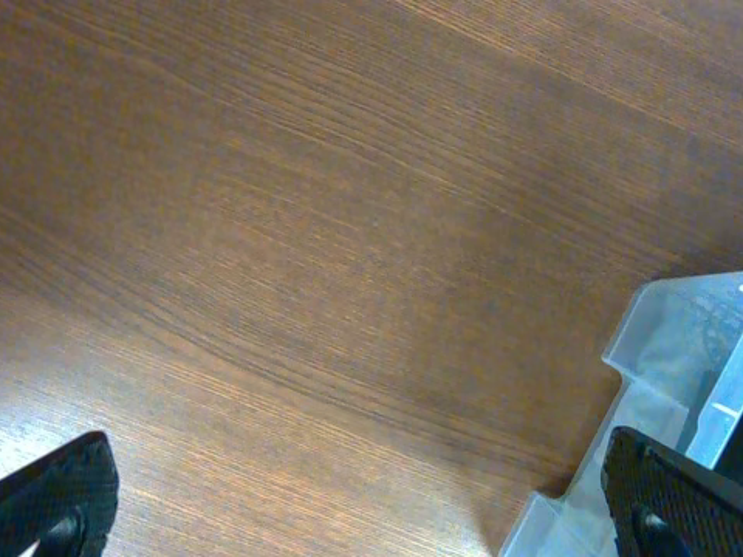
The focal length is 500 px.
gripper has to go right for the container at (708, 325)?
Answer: Yes
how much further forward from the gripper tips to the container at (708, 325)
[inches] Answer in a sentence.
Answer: Looking down the gripper's axis, the fingertips are behind the container at (708, 325) by 6.5 inches.
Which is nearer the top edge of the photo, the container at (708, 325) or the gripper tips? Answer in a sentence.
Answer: The container at (708, 325) is nearer the top of the photo than the gripper tips.
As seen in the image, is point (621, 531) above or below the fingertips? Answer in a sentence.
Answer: Point (621, 531) appears below the fingertips in the image.
